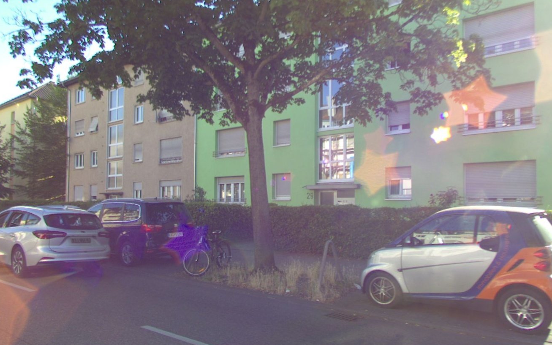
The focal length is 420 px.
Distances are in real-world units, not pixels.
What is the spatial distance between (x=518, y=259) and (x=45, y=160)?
38.6 metres

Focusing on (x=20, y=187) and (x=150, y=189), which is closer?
(x=150, y=189)

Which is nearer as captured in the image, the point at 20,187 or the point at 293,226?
the point at 293,226

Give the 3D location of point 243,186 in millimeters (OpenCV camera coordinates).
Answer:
(-1800, 750, 23240)

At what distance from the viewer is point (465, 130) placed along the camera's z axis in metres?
17.3

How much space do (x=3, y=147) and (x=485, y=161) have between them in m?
47.0

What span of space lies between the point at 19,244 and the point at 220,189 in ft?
55.2

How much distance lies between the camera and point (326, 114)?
68.6 ft

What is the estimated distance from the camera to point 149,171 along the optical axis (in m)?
28.6

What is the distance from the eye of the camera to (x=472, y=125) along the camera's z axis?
17555 mm

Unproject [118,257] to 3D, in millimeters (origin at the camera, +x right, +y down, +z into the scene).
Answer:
(-3182, 1669, 8175)

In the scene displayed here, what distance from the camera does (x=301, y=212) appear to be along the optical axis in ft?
41.8

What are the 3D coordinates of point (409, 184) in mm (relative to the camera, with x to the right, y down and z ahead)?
(5556, 503, 18484)

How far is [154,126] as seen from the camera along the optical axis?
93.7 feet

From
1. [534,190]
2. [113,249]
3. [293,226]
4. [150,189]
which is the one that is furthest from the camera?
[150,189]

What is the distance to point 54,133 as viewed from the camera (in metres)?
35.1

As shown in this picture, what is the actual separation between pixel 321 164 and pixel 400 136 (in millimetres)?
4146

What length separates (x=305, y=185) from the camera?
68.6 ft

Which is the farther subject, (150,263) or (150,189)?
(150,189)

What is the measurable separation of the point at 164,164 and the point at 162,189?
1.71m

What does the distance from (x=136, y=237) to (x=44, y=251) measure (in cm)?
278

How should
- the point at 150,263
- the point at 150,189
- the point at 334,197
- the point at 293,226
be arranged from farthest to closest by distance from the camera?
the point at 150,189 > the point at 334,197 > the point at 293,226 > the point at 150,263

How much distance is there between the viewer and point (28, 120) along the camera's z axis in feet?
121
